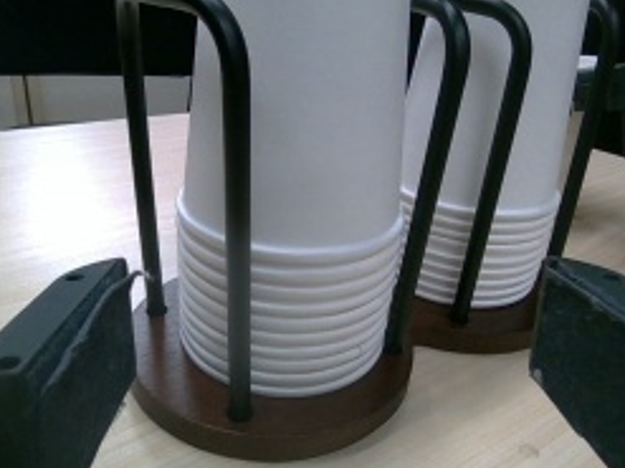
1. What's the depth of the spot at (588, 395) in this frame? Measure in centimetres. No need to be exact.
Roughly 9 centimetres.
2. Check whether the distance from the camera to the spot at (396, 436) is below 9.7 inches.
Yep.
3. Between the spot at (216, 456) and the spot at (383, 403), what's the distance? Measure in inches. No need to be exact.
2 inches or so.
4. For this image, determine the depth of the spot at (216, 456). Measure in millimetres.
It's about 166 millimetres away.
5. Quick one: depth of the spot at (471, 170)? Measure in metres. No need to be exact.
About 0.21 metres from the camera.
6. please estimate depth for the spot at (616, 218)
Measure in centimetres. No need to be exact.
Close to 38 centimetres.
